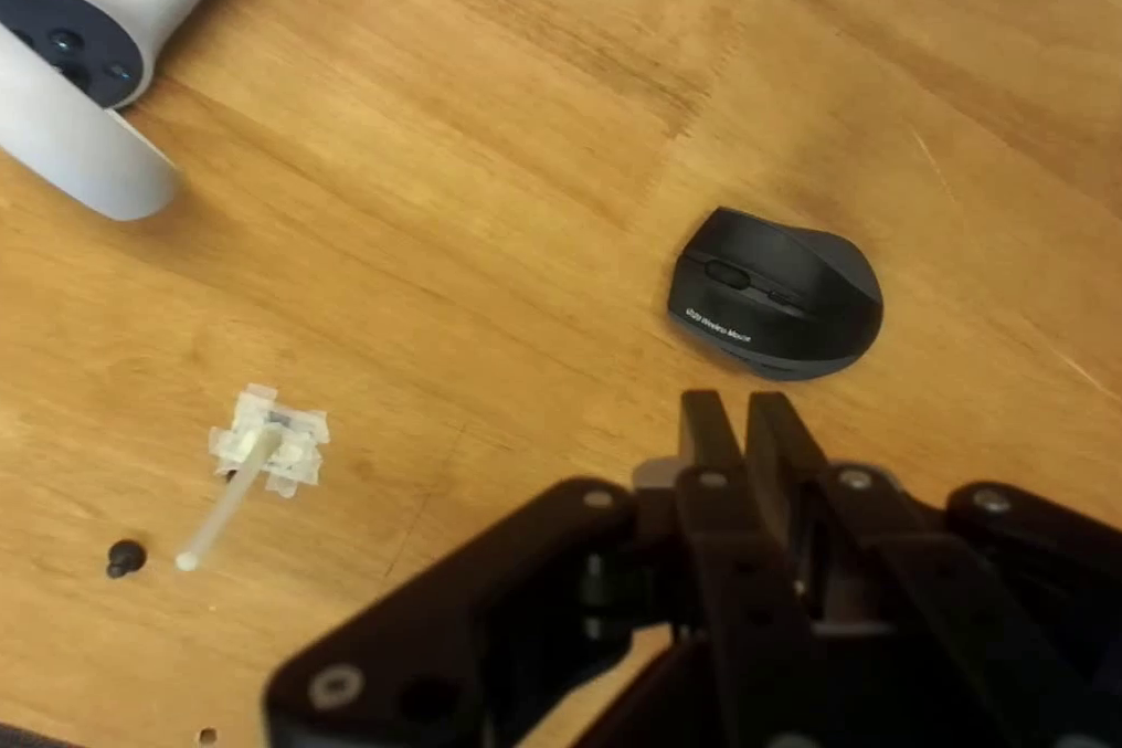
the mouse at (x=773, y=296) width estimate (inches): 2.7
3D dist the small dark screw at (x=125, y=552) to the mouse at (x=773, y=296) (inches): 12.1
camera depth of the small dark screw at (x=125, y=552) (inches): 14.1
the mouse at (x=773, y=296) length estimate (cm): 10.0
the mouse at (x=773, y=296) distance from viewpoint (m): 0.348
